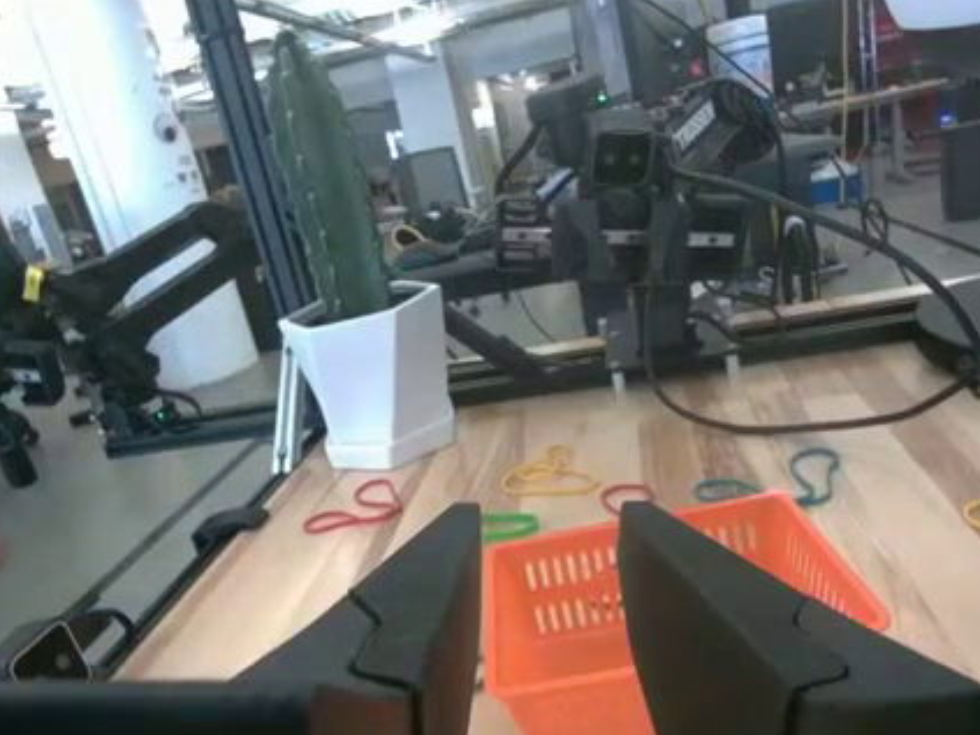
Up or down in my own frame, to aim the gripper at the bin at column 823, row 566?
down
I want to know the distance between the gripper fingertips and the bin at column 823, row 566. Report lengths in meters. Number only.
0.259
